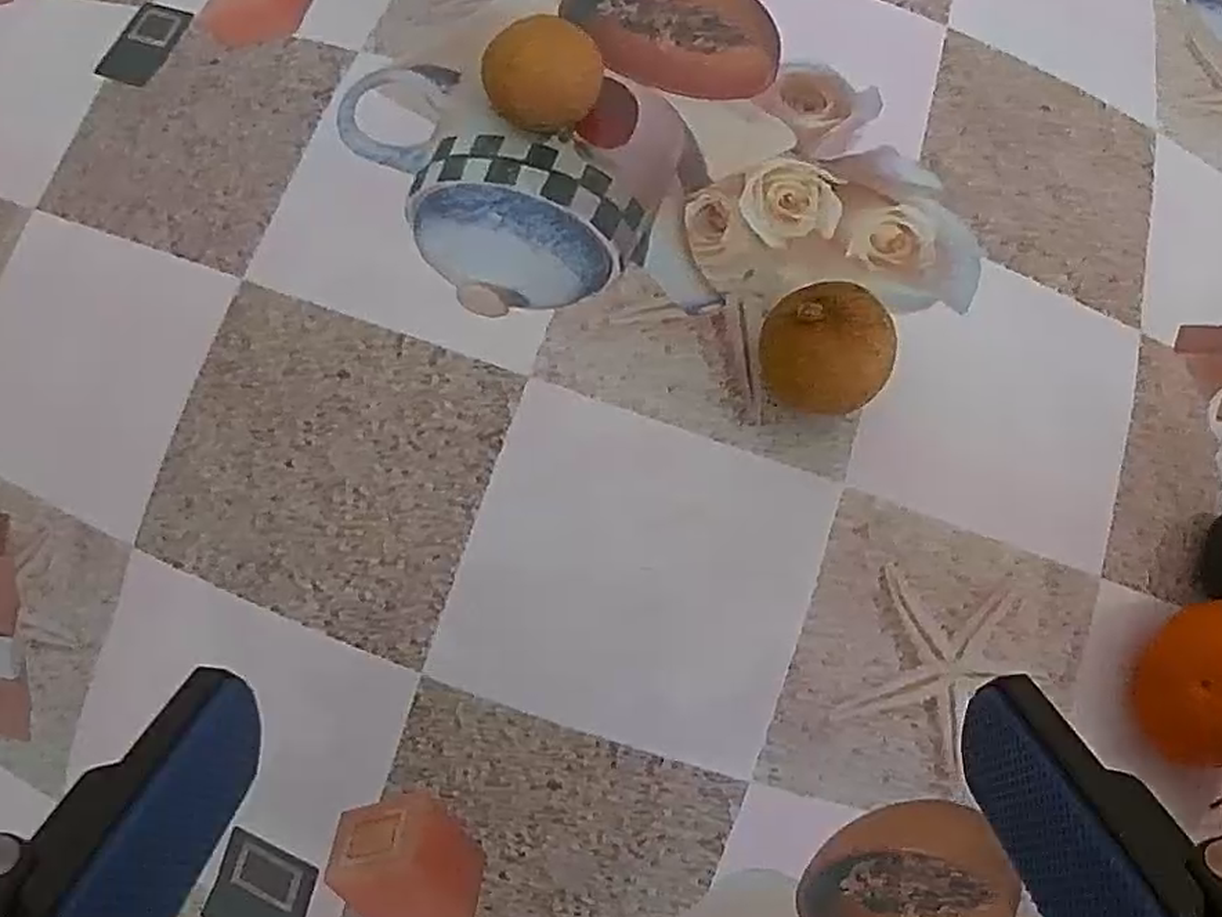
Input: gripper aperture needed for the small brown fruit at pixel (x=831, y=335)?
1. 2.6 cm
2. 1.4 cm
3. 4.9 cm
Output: 1. 2.6 cm
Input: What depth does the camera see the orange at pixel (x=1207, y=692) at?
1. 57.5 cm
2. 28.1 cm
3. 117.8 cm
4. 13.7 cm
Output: 4. 13.7 cm
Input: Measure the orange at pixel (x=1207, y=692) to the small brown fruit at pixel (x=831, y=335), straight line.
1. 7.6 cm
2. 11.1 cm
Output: 2. 11.1 cm
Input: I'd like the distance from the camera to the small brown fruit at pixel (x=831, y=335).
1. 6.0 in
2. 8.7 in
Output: 1. 6.0 in
